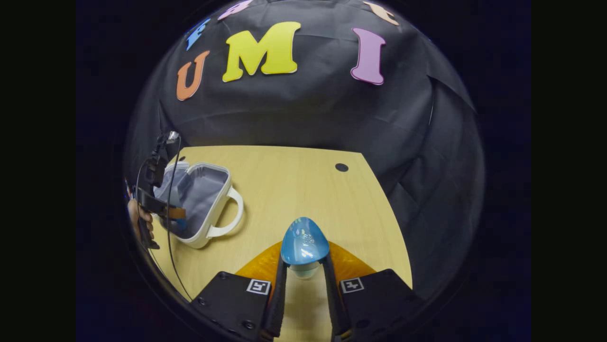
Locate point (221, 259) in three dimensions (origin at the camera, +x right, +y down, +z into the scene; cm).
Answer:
(-19.6, 22.4, 24.8)

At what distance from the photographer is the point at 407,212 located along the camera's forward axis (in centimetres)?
81.2

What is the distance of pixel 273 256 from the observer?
0.102 m

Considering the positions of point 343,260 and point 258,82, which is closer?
point 343,260

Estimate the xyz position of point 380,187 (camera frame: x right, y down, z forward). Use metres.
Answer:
(0.272, 0.058, 0.495)

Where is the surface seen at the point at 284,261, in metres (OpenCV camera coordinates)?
(-0.016, 0.074, 0.093)

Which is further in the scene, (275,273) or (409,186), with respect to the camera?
(409,186)

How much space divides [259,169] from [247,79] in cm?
44.3

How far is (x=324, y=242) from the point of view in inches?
4.15

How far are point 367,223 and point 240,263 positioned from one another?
345 millimetres

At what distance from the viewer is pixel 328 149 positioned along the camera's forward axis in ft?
2.256

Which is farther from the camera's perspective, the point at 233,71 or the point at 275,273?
the point at 233,71

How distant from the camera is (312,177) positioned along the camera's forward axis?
509mm

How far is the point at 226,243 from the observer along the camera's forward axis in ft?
0.932

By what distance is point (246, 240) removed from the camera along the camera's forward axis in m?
0.301

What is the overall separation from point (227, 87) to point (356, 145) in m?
0.684

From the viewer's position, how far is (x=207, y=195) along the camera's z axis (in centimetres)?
39.7

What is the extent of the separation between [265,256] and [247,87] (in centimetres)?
66.2

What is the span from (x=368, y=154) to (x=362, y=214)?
0.428 m

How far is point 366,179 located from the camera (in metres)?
0.524

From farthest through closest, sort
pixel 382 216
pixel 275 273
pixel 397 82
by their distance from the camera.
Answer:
pixel 397 82 → pixel 382 216 → pixel 275 273

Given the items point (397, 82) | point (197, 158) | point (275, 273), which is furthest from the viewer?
point (197, 158)

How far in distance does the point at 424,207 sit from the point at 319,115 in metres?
0.859
